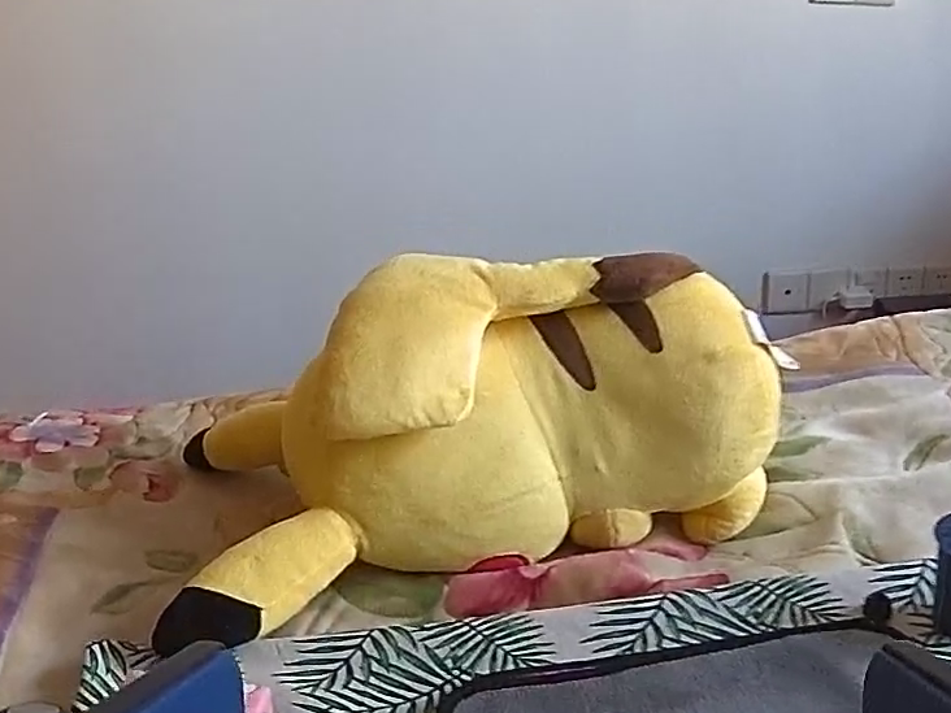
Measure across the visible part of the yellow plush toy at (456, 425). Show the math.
Real size: about 22.2 cm
Edges: (422, 254), (485, 567)
Apparent size = sqrt((485 - 422)^2 + (567 - 254)^2) = 319 px
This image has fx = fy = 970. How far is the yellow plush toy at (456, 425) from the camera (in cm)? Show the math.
Distance from the camera = focal length * real size / apparent size = 970 * 22.2 / 319 = 67.5 cm
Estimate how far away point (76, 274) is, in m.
1.52
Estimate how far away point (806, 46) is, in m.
1.51
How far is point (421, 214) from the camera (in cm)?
156.3
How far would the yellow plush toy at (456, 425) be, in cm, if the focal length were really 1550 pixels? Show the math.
Distance from the camera = focal length * real size / apparent size = 1550 * 22.2 / 319 = 107.9 cm
